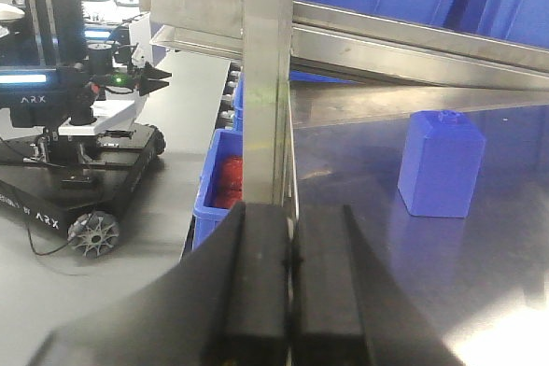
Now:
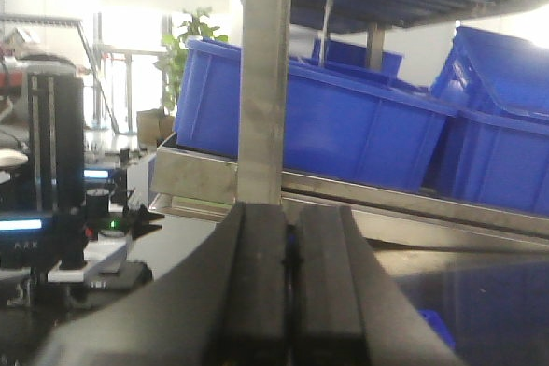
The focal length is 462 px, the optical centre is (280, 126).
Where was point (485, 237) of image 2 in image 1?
[509, 73]
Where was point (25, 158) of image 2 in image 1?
[21, 12]
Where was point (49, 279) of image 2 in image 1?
[61, 133]
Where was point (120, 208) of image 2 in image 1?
[125, 65]
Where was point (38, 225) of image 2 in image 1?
[43, 79]
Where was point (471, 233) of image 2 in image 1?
[495, 69]
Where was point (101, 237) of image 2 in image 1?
[108, 94]
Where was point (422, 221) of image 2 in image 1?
[443, 56]
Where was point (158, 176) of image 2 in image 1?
[157, 5]
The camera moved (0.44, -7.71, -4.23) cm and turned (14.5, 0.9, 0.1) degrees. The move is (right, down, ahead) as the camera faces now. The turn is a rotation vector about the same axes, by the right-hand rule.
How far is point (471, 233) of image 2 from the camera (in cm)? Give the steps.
Match in image 1: (495, 69)
Lens distortion: small
Corrected for the turn = (495, 69) rotated by (-14.5, -0.9, -0.1) degrees = (486, 186)
Shift in y = 186 - 233 = -47 px
Pixels from centre = 186 - 126 = 60 px
Depth = (focal length * move down - pixels from centre * move ahead) / shift = (462 * (-7.71) - 60 * (-4.23)) / (-47) = (-3562.02 - (-253.8)) / (-47) = -3308.22 / (-47) = 70.4 cm
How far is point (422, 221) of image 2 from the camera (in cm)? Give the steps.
Match in image 1: (443, 56)
Lens distortion: small
Corrected for the turn = (443, 56) rotated by (-14.5, -0.9, -0.1) degrees = (434, 173)
Shift in y = 173 - 221 = -48 px
Pixels from centre = 173 - 126 = 47 px
Depth = (focal length * move down - pixels from centre * move ahead) / shift = (462 * (-7.71) - 47 * (-4.23)) / (-48) = (-3562.02 - (-198.81)) / (-48) = -3363.21 / (-48) = 70.1 cm
